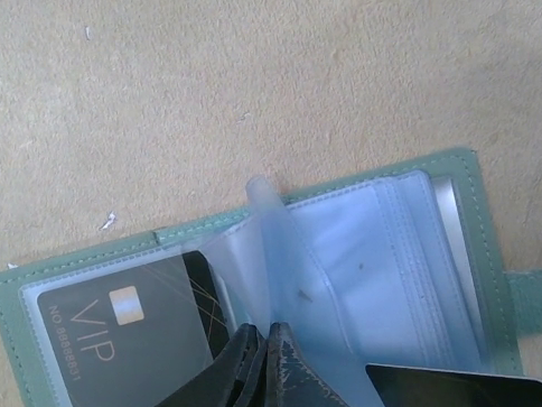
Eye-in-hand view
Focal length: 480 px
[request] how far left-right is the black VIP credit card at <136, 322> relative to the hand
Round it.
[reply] left: 4 centimetres
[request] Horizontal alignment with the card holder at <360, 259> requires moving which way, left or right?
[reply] right
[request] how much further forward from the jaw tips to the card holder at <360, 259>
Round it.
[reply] 2 centimetres
